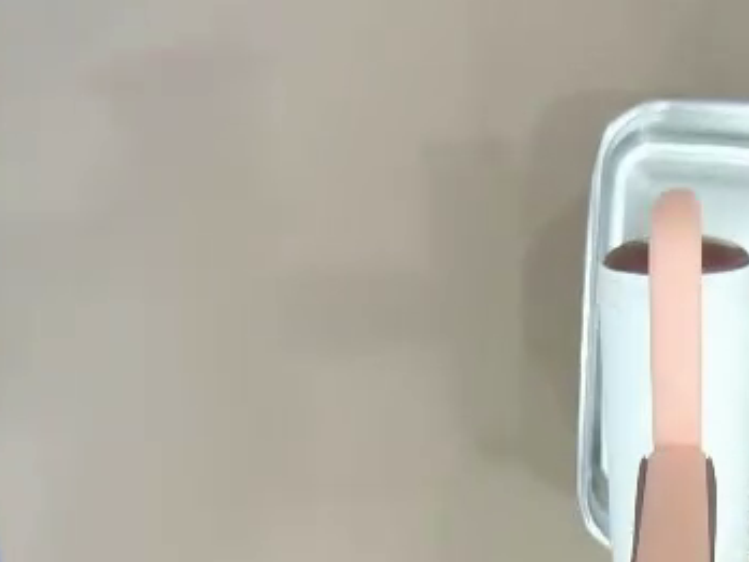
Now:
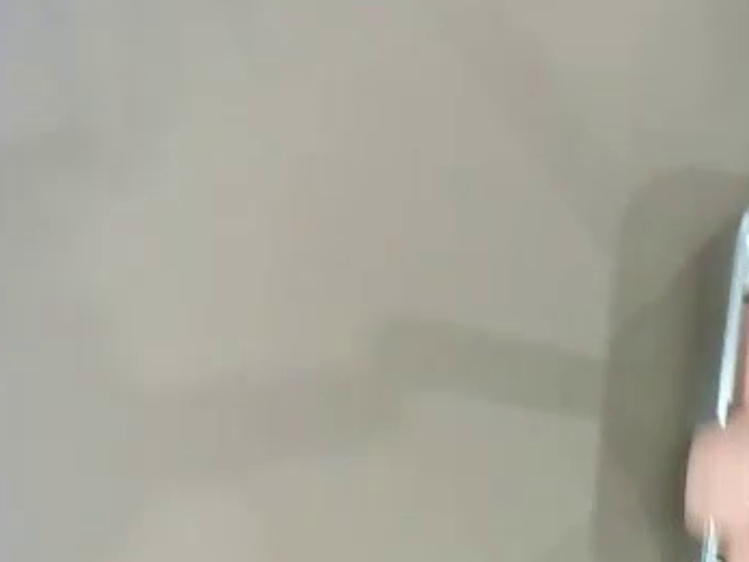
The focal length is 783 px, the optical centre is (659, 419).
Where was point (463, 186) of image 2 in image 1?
[400, 131]
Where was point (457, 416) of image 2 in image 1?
[404, 325]
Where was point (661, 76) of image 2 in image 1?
[572, 14]
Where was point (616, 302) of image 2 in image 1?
[537, 221]
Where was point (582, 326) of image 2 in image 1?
[507, 243]
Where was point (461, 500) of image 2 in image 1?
[411, 395]
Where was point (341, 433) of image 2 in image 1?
[313, 342]
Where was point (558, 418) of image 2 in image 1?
[490, 324]
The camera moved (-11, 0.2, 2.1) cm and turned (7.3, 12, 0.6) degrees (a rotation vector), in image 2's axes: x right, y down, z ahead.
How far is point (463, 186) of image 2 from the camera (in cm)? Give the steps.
Same point in image 1: (400, 131)
Lens distortion: too large to triangulate
Estimated depth ≈ 28.7 cm
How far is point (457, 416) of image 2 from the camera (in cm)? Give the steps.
Same point in image 1: (404, 325)
Lens distortion: too large to triangulate
Estimated depth ≈ 29.8 cm
